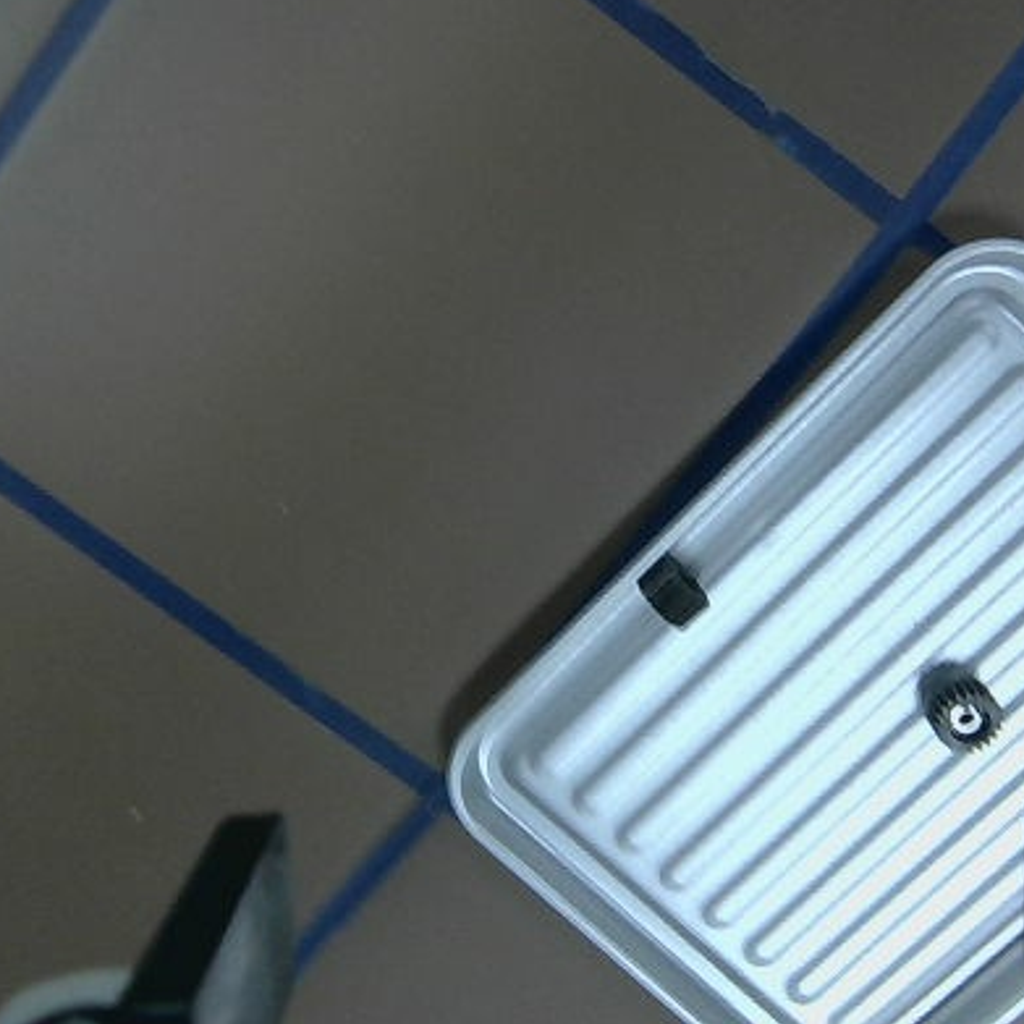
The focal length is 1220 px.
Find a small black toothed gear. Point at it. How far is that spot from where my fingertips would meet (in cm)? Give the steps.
Where the fingertips would meet: pixel (650, 836), depth ≈ 16.0 cm
Small black toothed gear: pixel (959, 705), depth ≈ 39.0 cm
Forward = object depth − fingertip depth = 39.0 − 16.0 = 23.0 cm
Right of the fingertips ≈ 11.6 cm
Down from the fingertips ≈ 4.1 cm
Total distance = √(forward² + right² + down²) = √(23.0² + 11.6² + 4.1²) = 26.1 cm
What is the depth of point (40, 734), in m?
0.42
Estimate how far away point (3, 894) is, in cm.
42.7
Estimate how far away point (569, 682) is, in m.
0.40
